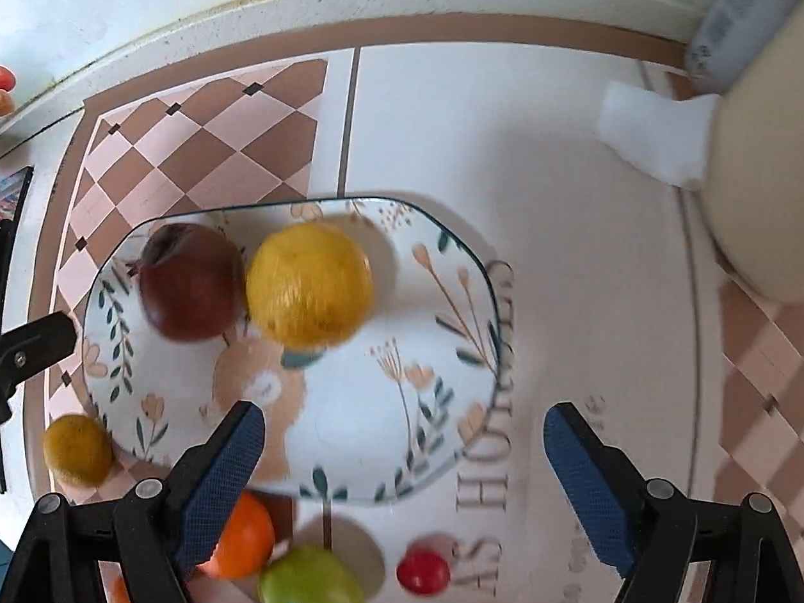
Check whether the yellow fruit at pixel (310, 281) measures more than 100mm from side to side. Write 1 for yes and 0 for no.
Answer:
0
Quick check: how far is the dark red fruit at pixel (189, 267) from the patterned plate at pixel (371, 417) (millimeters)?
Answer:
Somewhere around 124mm.
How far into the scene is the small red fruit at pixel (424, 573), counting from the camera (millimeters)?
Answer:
That's 177mm.
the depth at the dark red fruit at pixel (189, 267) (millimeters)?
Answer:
177mm or so.
